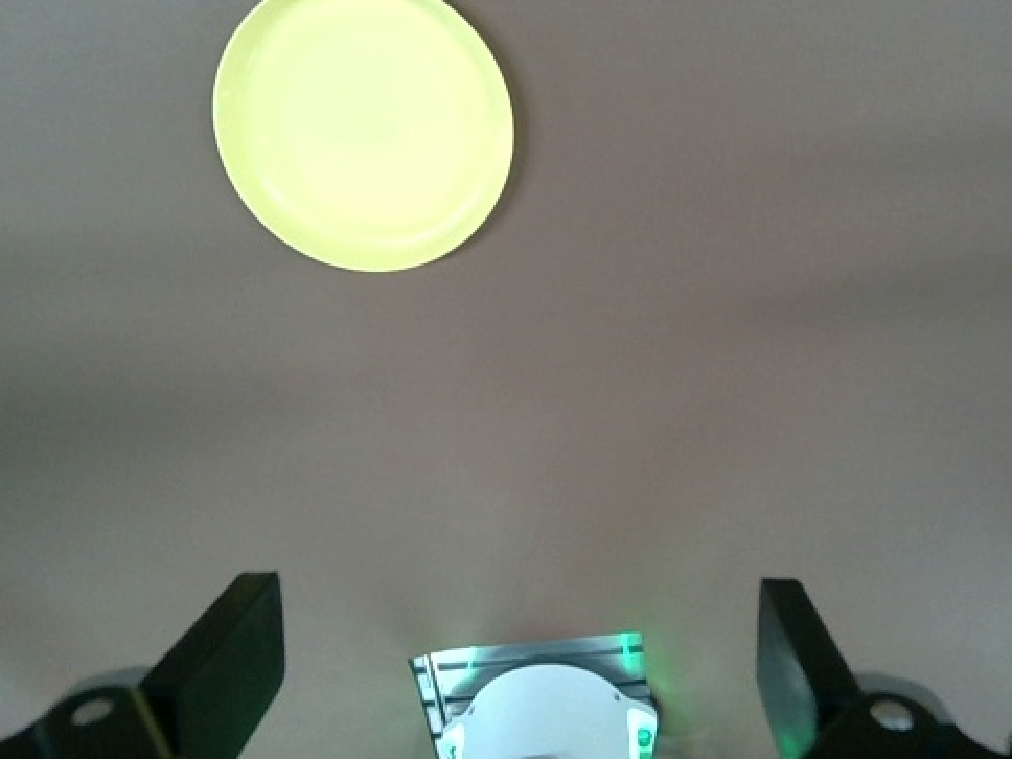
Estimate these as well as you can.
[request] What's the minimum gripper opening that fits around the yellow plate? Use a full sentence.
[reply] Measured across, the yellow plate comes to 0.184 meters.
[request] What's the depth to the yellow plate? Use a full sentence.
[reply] From the lens, the yellow plate is about 0.503 meters away.
